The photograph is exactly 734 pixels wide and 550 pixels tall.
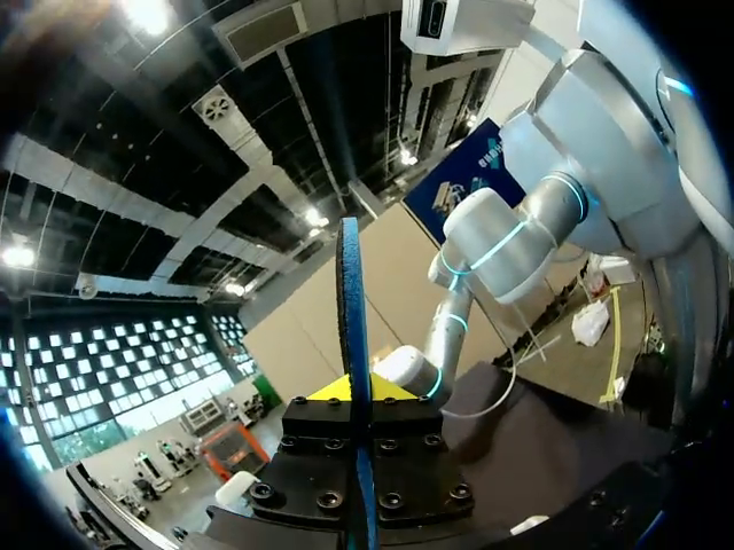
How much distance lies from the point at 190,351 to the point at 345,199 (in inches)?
300.54

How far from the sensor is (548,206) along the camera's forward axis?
325 millimetres

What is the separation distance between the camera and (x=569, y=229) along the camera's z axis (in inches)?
12.88

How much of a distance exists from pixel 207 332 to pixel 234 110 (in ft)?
24.72

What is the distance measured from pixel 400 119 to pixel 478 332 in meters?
6.55

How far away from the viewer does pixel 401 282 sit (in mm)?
2201

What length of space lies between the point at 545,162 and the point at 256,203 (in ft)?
22.14

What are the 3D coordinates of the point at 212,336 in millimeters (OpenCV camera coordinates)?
(-5654, 2057, 7564)

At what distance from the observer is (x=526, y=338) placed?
6.483ft

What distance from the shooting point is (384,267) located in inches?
87.85

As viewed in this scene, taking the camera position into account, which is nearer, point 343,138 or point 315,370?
point 315,370

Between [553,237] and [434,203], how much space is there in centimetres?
163.4

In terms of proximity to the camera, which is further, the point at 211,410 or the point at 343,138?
the point at 343,138

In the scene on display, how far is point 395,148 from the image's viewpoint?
23.330ft

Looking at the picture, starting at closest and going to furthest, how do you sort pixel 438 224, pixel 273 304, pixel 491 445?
pixel 491 445, pixel 438 224, pixel 273 304

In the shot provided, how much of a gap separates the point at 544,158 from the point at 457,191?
1462 mm

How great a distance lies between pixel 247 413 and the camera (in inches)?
258.70

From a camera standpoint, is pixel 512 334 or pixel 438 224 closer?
pixel 438 224

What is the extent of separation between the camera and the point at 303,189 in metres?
6.74

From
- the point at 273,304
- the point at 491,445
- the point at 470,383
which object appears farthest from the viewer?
the point at 273,304

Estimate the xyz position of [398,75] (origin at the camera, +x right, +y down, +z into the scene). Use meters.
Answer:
(0.839, -5.174, 4.409)

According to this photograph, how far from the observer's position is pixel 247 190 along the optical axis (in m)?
5.21

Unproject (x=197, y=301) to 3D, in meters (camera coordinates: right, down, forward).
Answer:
(-6.261, 0.787, 7.504)
